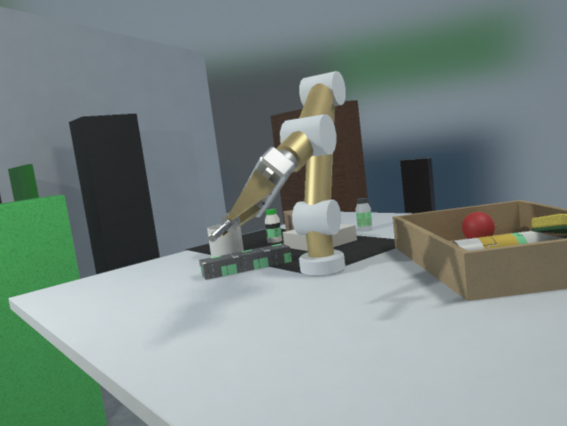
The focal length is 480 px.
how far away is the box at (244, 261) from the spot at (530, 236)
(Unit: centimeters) About 56.9 centimeters
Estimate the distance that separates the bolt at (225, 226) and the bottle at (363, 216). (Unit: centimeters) About 72.9 centimeters
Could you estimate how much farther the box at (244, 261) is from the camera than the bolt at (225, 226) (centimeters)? About 36.5 centimeters
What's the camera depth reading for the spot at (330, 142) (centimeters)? About 85.4 centimeters
